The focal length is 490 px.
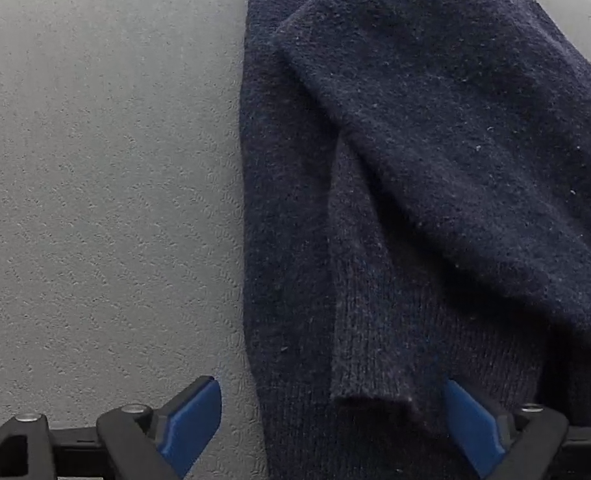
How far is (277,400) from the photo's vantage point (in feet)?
0.52

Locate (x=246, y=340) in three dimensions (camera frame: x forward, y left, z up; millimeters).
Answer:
(180, 19, -37)

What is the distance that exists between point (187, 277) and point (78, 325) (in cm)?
5.1

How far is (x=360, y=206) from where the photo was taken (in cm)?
17.5

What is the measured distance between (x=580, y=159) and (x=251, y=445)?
18.5cm

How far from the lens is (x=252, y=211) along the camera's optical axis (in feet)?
0.65

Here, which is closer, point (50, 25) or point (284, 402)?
point (284, 402)

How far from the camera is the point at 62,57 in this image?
26.3 cm

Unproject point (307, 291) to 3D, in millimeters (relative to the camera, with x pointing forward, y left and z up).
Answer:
(168, -4, -18)

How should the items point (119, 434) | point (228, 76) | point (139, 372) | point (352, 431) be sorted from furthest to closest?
point (228, 76) > point (139, 372) > point (352, 431) > point (119, 434)

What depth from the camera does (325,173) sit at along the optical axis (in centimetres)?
19.5

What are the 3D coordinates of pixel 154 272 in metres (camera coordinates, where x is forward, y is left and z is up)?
(0.201, 0.060, -0.013)

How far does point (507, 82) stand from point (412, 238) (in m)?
0.10

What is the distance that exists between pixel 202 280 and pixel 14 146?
13.2 cm

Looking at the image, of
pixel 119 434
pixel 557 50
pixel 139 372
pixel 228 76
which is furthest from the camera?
pixel 228 76

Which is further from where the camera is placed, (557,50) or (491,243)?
(557,50)

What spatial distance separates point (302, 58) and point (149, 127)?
0.286 ft

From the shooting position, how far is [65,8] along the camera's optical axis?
0.29 metres

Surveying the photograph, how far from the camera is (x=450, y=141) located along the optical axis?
0.19m

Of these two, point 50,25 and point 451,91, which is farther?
point 50,25

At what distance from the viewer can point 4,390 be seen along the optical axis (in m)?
0.17

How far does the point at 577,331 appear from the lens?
0.15m

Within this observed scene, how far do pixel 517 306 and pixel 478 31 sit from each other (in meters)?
0.14
